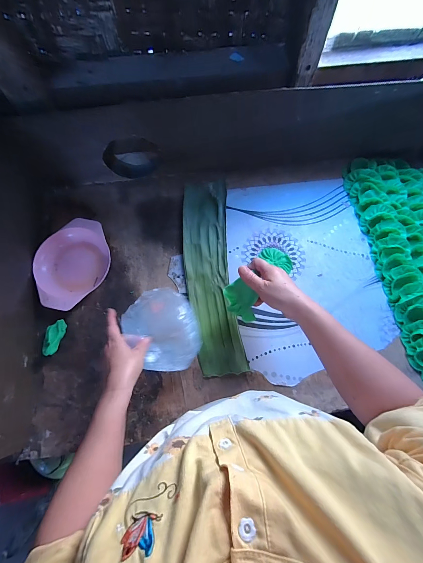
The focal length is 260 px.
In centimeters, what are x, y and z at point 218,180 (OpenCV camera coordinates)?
(1.6, -22.9, 60.1)

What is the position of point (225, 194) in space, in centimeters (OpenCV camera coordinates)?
(3.1, -19.5, 59.2)

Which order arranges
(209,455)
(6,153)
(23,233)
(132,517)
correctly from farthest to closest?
(23,233) > (6,153) > (209,455) > (132,517)

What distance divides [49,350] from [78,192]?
1.150 feet

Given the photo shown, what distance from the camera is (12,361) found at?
439 millimetres

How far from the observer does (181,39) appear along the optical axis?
52.6cm

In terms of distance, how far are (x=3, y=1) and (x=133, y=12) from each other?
0.682 feet

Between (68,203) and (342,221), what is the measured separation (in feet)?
2.033

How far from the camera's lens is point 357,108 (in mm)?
519

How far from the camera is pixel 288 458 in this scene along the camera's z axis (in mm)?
227

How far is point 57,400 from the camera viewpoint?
0.478 metres

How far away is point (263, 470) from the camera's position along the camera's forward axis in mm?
232

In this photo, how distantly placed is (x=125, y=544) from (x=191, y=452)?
0.081 m

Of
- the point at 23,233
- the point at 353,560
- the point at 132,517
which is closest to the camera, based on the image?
the point at 353,560

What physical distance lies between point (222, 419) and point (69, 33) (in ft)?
2.339

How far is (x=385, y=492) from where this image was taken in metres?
0.187

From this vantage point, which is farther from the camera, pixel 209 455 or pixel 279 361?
pixel 279 361

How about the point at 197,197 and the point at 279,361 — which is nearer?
the point at 279,361

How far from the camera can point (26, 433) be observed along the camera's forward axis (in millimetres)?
453

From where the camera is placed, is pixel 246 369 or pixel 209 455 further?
pixel 246 369

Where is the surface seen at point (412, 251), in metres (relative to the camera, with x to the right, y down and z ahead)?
(0.423, -0.063, 0.555)

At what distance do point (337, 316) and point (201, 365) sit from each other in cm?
28.8

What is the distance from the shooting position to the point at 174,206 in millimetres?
588
